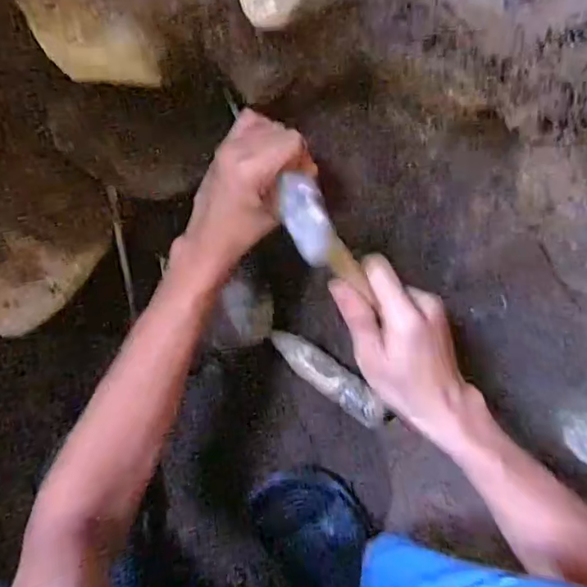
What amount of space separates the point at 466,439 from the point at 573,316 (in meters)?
0.167

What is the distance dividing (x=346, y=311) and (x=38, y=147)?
29.6 centimetres

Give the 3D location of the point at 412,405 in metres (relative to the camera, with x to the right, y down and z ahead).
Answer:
(0.087, 0.082, 0.396)

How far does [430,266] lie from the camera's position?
21.27 inches

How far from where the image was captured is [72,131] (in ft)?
1.547

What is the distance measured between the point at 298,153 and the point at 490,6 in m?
0.168

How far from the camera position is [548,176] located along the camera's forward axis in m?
0.406

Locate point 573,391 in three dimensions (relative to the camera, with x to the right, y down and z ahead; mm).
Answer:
(256, 90, 495)

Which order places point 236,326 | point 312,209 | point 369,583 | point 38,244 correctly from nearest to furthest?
point 312,209 → point 38,244 → point 369,583 → point 236,326

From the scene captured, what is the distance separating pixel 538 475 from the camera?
403 millimetres

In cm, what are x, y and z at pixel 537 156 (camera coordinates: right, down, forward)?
(18.4, -10.3, 40.8)

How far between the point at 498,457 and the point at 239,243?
0.254 metres

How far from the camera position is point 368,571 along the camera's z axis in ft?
1.750

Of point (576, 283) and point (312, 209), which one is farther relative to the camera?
point (576, 283)

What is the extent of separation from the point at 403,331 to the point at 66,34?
311 millimetres

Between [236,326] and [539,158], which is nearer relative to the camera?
[539,158]

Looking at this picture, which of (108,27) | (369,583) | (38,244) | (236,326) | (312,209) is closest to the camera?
(312,209)

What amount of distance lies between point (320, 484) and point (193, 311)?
0.885 feet

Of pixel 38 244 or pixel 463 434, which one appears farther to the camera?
pixel 38 244

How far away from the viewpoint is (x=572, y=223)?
16.66 inches

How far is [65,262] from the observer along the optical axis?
19.23 inches

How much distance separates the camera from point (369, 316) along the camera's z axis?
378 mm

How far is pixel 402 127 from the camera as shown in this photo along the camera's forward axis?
0.504 meters
